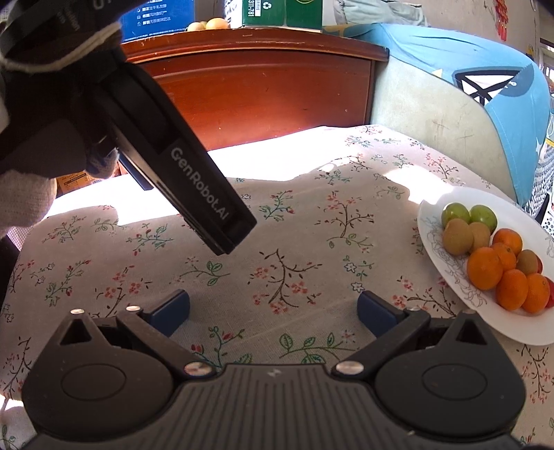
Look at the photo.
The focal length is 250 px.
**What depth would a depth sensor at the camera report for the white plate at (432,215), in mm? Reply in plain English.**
204 millimeters, roughly.

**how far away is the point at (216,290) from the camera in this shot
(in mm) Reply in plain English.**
Looks like 162 millimeters.

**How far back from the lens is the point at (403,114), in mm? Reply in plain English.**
Somewhere near 379 millimeters.

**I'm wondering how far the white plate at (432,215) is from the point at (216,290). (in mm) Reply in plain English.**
It's about 195 millimeters.

